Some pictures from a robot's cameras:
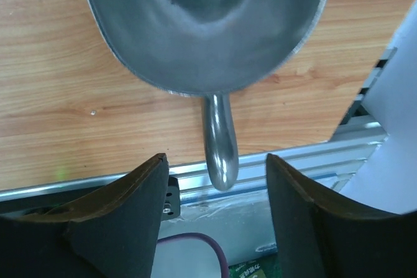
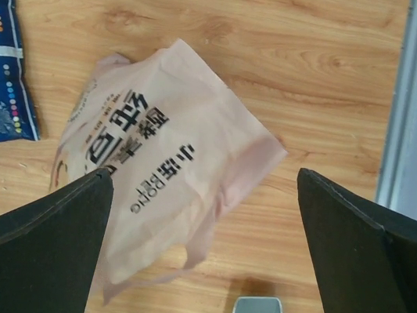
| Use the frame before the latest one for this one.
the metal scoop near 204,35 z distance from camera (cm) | 12.0 |
